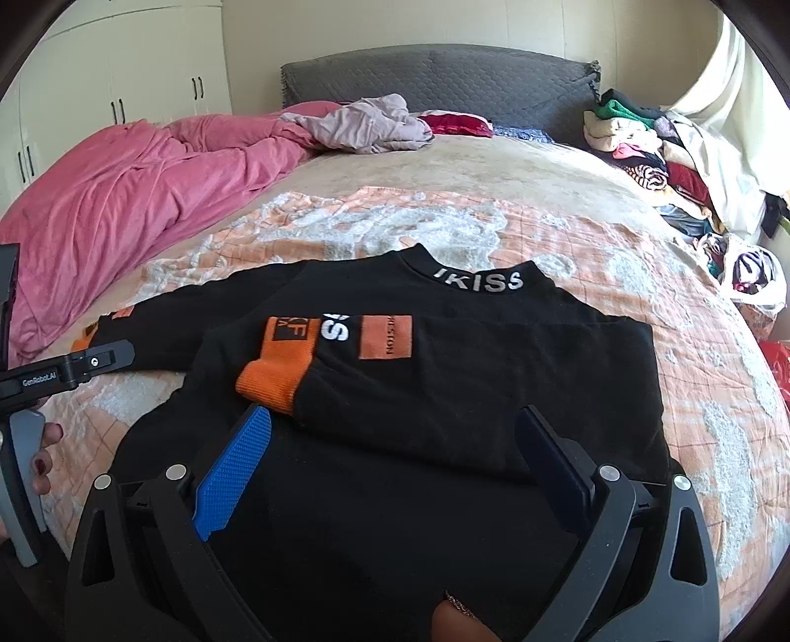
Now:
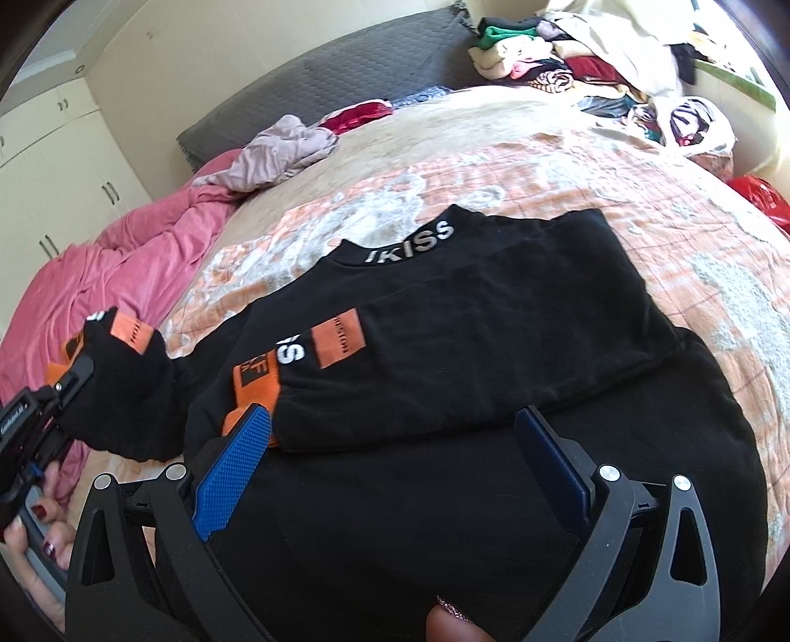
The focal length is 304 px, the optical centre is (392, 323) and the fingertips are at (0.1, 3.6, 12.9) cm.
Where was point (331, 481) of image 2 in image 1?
[333, 471]
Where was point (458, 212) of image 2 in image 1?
[534, 270]
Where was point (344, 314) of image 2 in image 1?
[399, 317]
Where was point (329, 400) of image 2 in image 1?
[358, 393]
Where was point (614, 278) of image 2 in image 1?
[640, 394]
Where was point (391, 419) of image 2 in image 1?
[415, 436]
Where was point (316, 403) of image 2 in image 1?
[345, 391]
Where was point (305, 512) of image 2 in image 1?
[298, 490]
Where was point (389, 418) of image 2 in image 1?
[413, 435]
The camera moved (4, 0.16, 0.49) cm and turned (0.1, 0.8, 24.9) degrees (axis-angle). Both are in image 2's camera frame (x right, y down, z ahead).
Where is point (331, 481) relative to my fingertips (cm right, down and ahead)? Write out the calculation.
In image 1: (333, 471)
Lens distortion: too large to triangulate
Depth by eye: about 16.3 cm
Right of the camera: about -3.7 cm
Down from the camera: about 9.5 cm
Offset = (right, down, depth) - fingertips = (-3.7, 9.5, 16.3) - (0.1, 3.6, 12.9) = (-3.8, 5.9, 3.4) cm
Between the fingers? no
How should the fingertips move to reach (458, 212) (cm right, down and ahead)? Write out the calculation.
In image 1: (534, 270)
Lens distortion: too large to triangulate
Depth by eye: about 29.3 cm
Right of the camera: about 6.8 cm
Down from the camera: about -11.5 cm
Offset = (right, down, depth) - fingertips = (6.8, -11.5, 29.3) - (0.1, 3.6, 12.9) = (6.7, -15.1, 16.4) cm
Between the fingers? no
